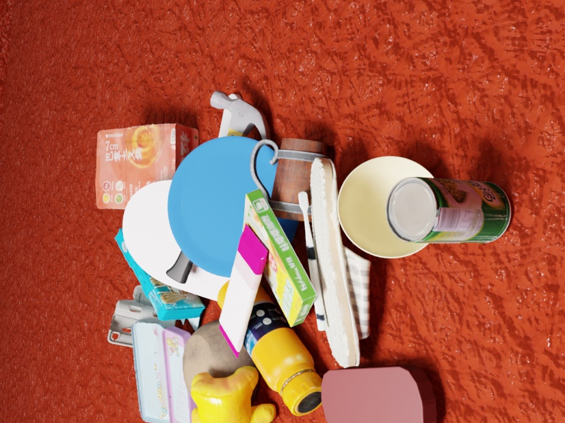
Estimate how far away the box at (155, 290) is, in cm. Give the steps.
Edges: (114, 239), (201, 316)
Real size across the view ≈ 22.6 cm
Apparent size = sqrt((201 - 114)^2 + (316 - 239)^2) = 116 px
Focal length ≈ 630 px
Depth = focal length * real size / apparent size = 630 * 22.6 / 116 = 122.7 cm
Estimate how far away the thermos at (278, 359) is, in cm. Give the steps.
Edges: (252, 308), (319, 406)
Real size across the view ≈ 17.9 cm
Apparent size = sqrt((319 - 252)^2 + (406 - 308)^2) = 119 px
Depth = focal length * real size / apparent size = 630 * 17.9 / 119 = 94.8 cm
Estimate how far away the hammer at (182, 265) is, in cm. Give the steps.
Edges: (230, 96), (183, 283)
Real size across the view ≈ 32.1 cm
Apparent size = sqrt((230 - 183)^2 + (283 - 96)^2) = 193 px
Depth = focal length * real size / apparent size = 630 * 32.1 / 193 = 104.8 cm
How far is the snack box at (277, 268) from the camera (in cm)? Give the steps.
Edges: (245, 195), (305, 316)
Real size across the view ≈ 19.0 cm
Apparent size = sqrt((305 - 245)^2 + (316 - 195)^2) = 135 px
Depth = focal length * real size / apparent size = 630 * 19.0 / 135 = 88.7 cm
